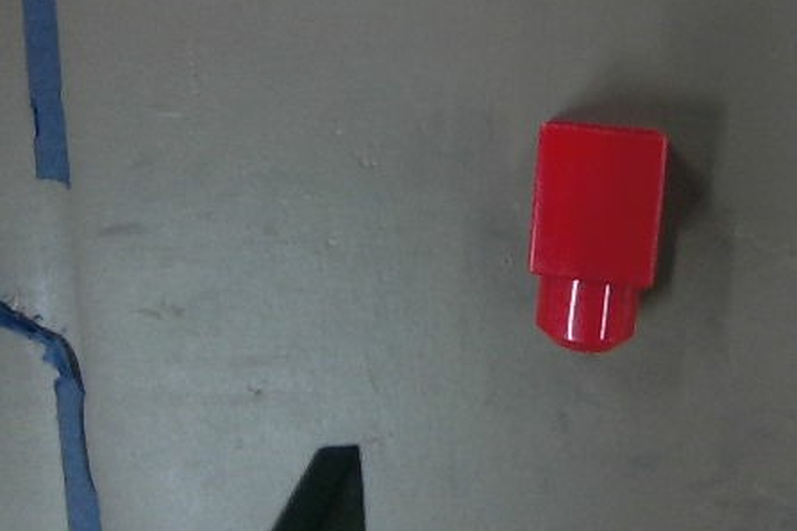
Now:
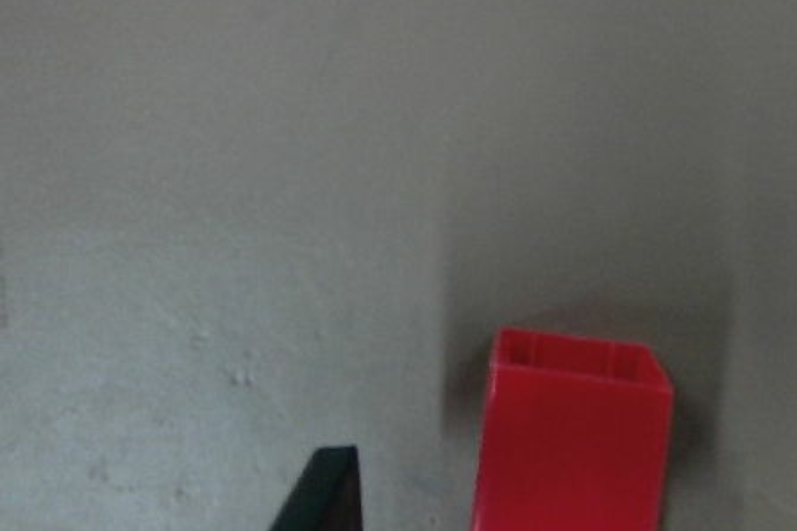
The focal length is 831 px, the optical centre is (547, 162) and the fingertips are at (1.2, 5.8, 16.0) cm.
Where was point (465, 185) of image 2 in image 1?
[521, 16]
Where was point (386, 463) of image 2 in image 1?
[471, 222]
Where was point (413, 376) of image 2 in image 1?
[488, 156]
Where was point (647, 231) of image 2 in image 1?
[658, 46]
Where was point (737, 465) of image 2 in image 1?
[727, 218]
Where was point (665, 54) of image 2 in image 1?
out of view
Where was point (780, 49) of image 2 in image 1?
out of view
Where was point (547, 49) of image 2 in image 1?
out of view
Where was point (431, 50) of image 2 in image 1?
out of view
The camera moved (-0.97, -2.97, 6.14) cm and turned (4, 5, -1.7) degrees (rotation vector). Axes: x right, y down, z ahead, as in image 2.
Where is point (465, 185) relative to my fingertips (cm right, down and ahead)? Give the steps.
Same point in image 1: (521, 16)
Lens distortion: small
With the camera's turn undone = (521, 16) rotated by (-4, -5, 1.7) degrees = (452, 73)
Parallax in y = 73 - 185 = -112 px
Pixels from centre = 73 - 162 = -89 px
Depth = (focal length · move down - pixels from centre · move ahead) / parallax = (831 · (-2.97) - (-89) · 6.14) / (-112) = (-2468.07 - (-546.46)) / (-112) = -1921.61 / (-112) = 17.2 cm
Right of the camera = (x - centre x) · depth / focal length = (465 - 547) · 17.2 / 831 = -1.7 cm
Down from the camera = (y - centre y) · depth / focal length = (185 - 162) · 17.2 / 831 = 0.5 cm
Offset = (right, down, depth) - fingertips = (-1.7, 0.5, 17.2) - (1.2, 5.8, 16.0) = (-2.9, -5.3, 1.2) cm
Would closing now pinch that exact spot? no
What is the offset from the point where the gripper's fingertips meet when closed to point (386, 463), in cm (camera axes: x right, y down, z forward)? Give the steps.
Same point in image 1: (471, 222)
Lens distortion: small
With the camera's turn undone = (471, 222) rotated by (-4, -5, 1.7) degrees = (394, 278)
Parallax in y = 278 - 463 = -185 px
Pixels from centre = 278 - 162 = 116 px
Depth = (focal length · move down - pixels from centre · move ahead) / parallax = (831 · (-2.97) - 116 · 6.14) / (-185) = (-2468.07 - 712.24) / (-185) = -3180.31 / (-185) = 17.2 cm
Right of the camera = (x - centre x) · depth / focal length = (386 - 547) · 17.2 / 831 = -3.3 cm
Down from the camera = (y - centre y) · depth / focal length = (463 - 162) · 17.2 / 831 = 6.2 cm
Offset = (right, down, depth) - fingertips = (-3.3, 6.2, 17.2) - (1.2, 5.8, 16.0) = (-4.5, 0.4, 1.2) cm
Would closing now pinch that exact spot? maybe
